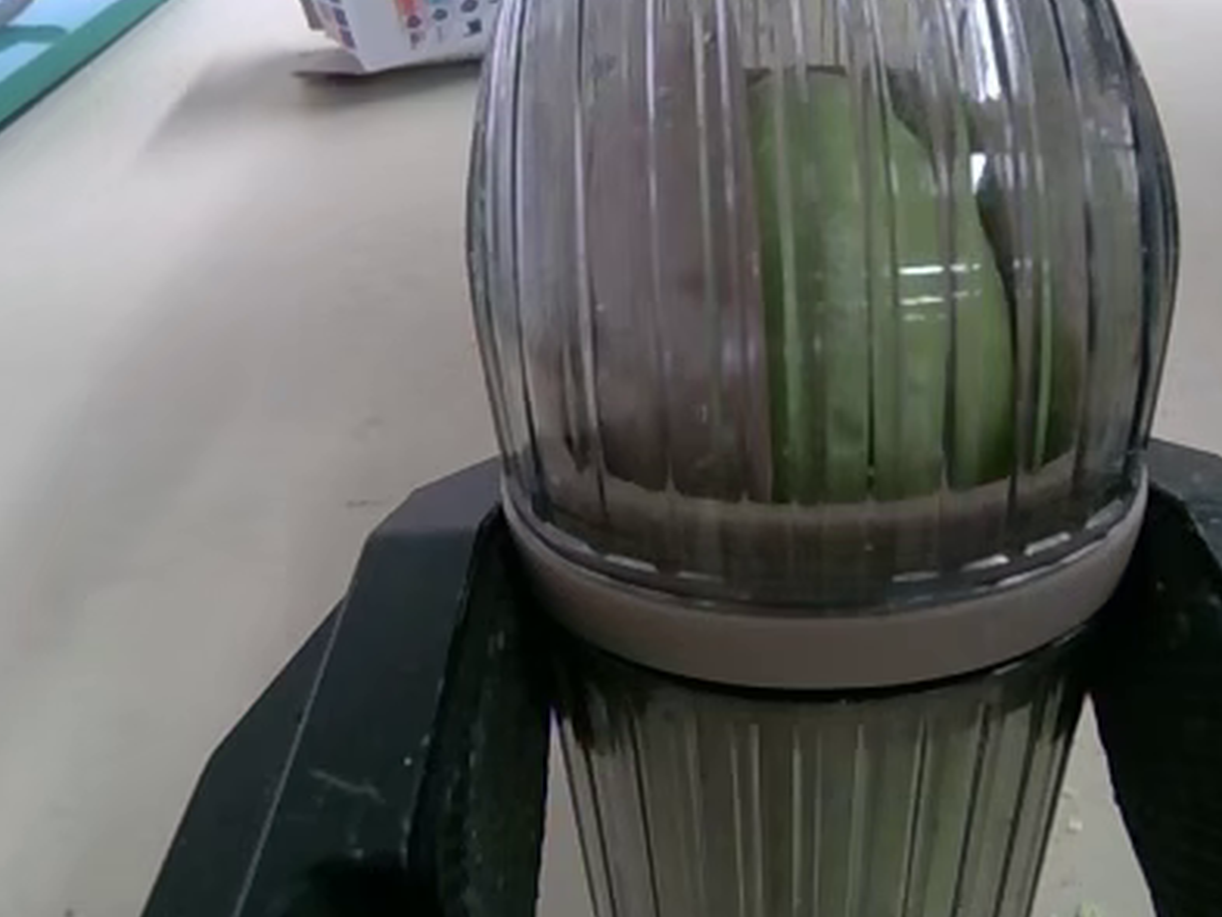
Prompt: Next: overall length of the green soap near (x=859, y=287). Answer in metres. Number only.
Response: 0.021

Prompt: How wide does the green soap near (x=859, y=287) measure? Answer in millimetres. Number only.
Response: 12

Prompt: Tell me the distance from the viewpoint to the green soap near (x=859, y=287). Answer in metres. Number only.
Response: 0.063

